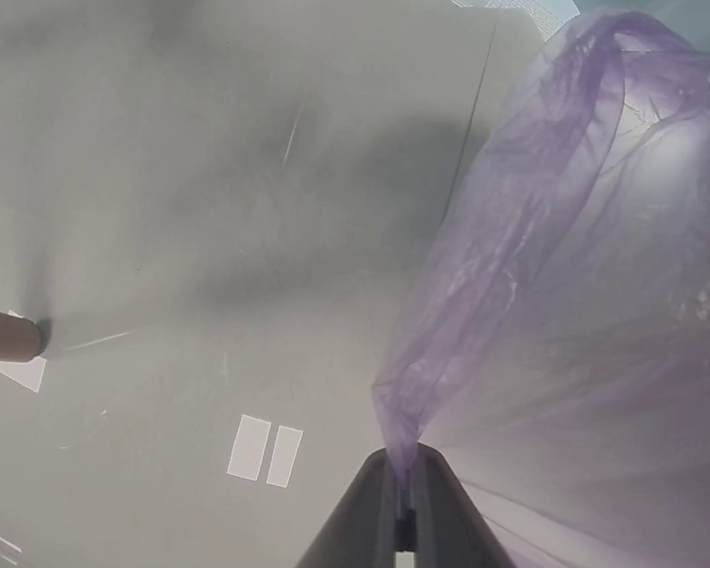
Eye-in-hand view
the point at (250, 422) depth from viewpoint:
216 mm.
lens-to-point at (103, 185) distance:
210 mm.
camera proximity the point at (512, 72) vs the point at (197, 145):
The point at (197, 145).
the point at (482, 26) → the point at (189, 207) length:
373 mm.
